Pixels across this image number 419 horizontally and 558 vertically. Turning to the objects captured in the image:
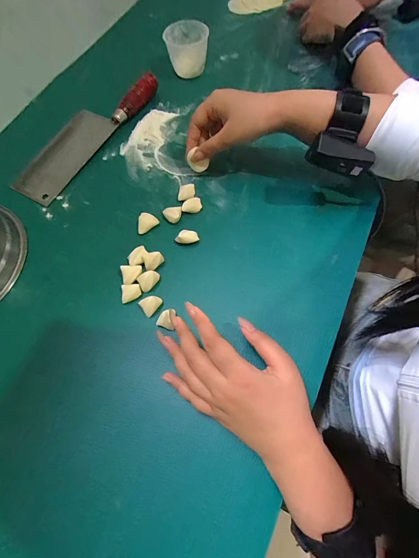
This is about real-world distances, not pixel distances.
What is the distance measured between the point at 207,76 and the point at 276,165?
0.238 m

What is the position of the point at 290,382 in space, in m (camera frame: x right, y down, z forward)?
(0.074, 0.094, 0.266)

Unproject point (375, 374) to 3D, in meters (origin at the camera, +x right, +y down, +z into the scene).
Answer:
(0.187, 0.108, 0.330)

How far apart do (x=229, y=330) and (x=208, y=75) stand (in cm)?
45.5

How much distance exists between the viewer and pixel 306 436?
0.829ft

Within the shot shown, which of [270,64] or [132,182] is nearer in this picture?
[132,182]

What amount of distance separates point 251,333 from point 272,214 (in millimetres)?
181

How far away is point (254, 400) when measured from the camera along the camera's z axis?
248 millimetres

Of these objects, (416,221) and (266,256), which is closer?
(266,256)

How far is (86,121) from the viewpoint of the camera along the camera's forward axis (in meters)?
0.468

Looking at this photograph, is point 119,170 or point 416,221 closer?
point 119,170

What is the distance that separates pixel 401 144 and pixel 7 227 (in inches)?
19.61

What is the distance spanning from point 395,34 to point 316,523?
31.74 inches

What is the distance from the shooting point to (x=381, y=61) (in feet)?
1.392

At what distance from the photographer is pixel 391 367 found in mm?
318

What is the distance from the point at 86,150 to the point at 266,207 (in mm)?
287

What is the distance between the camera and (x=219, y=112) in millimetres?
357

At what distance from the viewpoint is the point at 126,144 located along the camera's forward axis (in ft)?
1.516

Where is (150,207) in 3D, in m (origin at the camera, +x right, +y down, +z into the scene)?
(-0.082, -0.100, 0.408)

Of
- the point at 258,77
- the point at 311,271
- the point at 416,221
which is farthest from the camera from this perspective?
the point at 416,221

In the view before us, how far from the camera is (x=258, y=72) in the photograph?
0.531 meters

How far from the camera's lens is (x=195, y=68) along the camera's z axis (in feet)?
1.641

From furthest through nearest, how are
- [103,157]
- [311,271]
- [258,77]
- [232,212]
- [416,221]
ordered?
[416,221]
[258,77]
[103,157]
[232,212]
[311,271]
